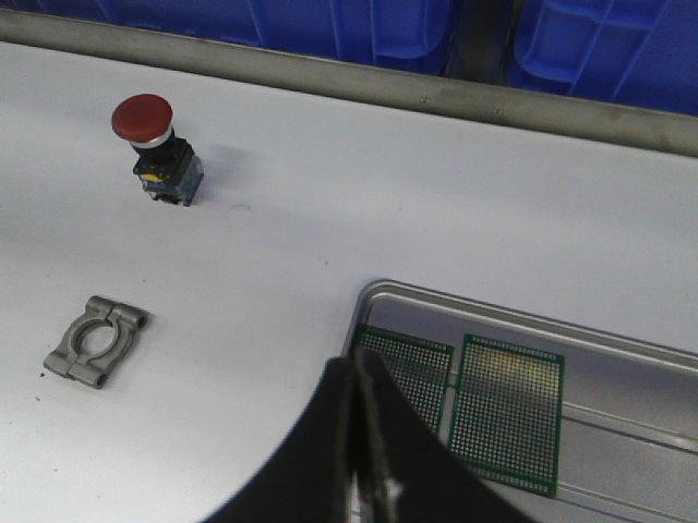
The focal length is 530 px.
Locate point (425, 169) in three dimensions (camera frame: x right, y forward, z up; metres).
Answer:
(0.054, 0.400, 0.061)

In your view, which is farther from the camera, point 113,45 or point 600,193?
point 113,45

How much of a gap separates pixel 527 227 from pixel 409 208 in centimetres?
8.3

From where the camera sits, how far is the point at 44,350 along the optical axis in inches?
13.54

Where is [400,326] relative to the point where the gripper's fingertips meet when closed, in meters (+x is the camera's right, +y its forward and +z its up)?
(0.030, 0.222, -0.017)

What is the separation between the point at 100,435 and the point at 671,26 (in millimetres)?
405

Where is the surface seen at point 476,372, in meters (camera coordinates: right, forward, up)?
(0.074, 0.321, -0.073)

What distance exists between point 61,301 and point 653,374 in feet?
1.24

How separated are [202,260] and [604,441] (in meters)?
0.27

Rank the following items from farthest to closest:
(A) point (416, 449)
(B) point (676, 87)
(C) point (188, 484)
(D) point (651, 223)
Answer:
(D) point (651, 223), (B) point (676, 87), (C) point (188, 484), (A) point (416, 449)

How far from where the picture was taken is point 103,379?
328mm

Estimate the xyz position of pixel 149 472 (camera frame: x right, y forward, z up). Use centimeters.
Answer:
(-11.5, 30.4, -12.5)

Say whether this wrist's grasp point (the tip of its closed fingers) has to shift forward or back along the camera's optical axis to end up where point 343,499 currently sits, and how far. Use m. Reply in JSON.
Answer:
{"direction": "back", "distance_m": 0.051}

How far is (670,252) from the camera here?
356 mm

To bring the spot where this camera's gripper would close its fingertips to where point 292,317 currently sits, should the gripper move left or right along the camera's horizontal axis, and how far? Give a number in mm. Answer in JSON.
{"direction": "left", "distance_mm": 40}

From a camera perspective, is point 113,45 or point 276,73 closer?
point 276,73

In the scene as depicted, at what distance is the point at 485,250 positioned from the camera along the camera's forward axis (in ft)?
1.20

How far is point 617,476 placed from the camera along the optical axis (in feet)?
0.95

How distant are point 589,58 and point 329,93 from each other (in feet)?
0.64

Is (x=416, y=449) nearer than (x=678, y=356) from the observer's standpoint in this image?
Yes

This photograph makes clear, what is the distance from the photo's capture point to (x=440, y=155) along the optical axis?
15.97 inches

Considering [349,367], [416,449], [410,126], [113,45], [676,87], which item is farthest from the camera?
[113,45]

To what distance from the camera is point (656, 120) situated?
14.61 inches

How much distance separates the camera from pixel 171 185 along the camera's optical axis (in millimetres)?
375

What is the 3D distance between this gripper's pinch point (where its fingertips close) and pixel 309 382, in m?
0.21

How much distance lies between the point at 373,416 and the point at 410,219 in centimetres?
30.0

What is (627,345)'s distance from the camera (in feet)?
1.05
